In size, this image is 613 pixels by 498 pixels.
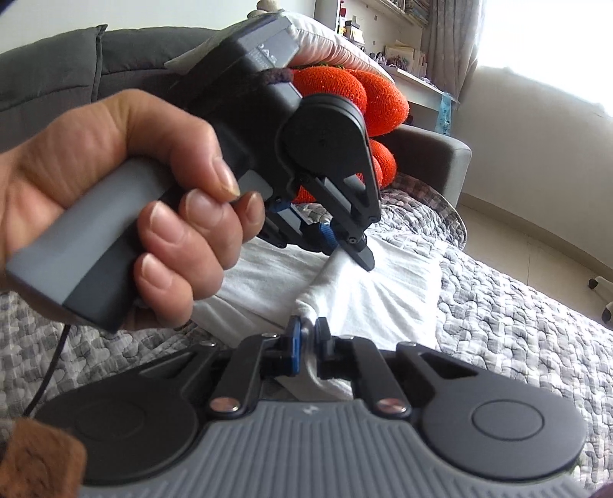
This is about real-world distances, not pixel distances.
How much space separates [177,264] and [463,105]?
7.163ft

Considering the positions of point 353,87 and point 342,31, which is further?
point 342,31

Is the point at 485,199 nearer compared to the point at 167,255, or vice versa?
the point at 167,255

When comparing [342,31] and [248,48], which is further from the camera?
[342,31]

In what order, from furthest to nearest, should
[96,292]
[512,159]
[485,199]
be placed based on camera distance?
[485,199] > [512,159] > [96,292]

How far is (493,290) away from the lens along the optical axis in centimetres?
28.7

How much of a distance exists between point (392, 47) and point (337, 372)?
208.7 cm

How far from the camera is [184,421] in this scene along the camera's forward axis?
0.05 meters

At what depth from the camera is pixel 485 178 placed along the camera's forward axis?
169.4 cm

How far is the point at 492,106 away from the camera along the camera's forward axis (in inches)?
57.86

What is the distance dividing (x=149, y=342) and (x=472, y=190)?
2.15 m

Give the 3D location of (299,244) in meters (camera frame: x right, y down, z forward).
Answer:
(-0.007, -0.008, 0.218)

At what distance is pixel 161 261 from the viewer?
8.2 cm

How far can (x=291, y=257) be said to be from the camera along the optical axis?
0.913 ft

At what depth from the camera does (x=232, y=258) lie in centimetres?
12.0

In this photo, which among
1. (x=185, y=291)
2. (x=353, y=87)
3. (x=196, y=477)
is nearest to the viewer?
(x=196, y=477)

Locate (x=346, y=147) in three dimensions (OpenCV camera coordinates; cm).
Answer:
(2.0, -5.4, 13.6)

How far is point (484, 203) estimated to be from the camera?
1755 mm

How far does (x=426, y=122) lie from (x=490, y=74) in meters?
0.67

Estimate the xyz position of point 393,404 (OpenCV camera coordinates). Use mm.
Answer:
(20, 34, 57)

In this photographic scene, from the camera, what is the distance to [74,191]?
0.07 metres

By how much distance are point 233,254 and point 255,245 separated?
17.9cm

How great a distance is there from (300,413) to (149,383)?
0.04 meters
